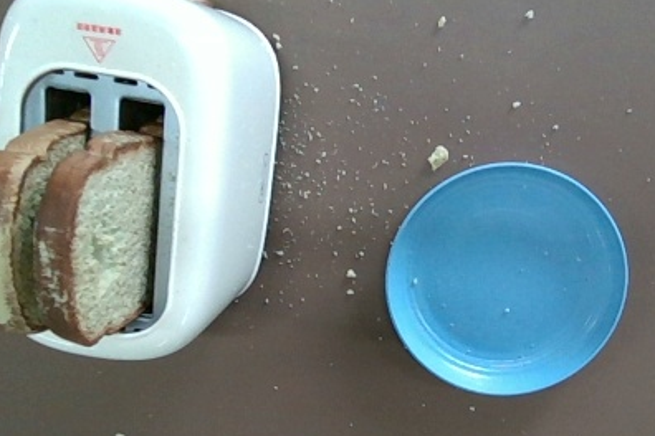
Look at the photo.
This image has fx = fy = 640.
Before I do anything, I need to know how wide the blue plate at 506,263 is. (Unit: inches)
It measures about 7.7 in.
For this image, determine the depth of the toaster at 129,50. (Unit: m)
The depth is 0.344 m.
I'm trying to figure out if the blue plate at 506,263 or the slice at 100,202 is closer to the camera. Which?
Pretty sure it's the slice.
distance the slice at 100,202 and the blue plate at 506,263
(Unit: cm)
Just about 32.2 cm.
